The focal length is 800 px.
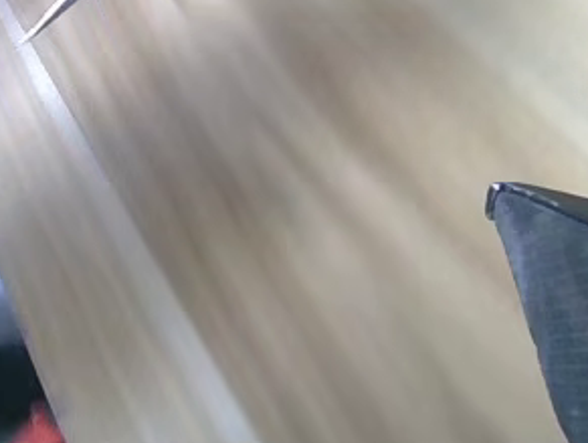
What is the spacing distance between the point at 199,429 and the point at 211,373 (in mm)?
17

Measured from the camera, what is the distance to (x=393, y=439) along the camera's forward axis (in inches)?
9.18

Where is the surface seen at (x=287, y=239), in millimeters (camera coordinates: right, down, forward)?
(-3, 6, 268)

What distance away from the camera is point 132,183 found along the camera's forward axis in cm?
29.0

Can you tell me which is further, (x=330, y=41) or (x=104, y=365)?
(x=330, y=41)

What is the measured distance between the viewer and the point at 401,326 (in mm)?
248

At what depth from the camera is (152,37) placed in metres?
0.325

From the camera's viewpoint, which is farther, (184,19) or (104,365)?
(184,19)

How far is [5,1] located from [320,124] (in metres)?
0.175

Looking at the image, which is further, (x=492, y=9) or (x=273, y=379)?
(x=492, y=9)

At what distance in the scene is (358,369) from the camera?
0.800 ft

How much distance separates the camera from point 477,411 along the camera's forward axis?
0.765 ft

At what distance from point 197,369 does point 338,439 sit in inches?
1.87

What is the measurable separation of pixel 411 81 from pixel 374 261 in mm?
70

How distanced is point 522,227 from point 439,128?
0.175m

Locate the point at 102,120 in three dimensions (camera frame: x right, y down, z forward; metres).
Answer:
(-0.076, -0.040, 0.309)

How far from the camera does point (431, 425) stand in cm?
23.3

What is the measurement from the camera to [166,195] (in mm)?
285

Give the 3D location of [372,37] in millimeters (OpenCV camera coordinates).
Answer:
(29, -68, 301)

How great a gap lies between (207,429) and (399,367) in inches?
2.31

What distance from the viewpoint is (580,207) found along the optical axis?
9.8 centimetres
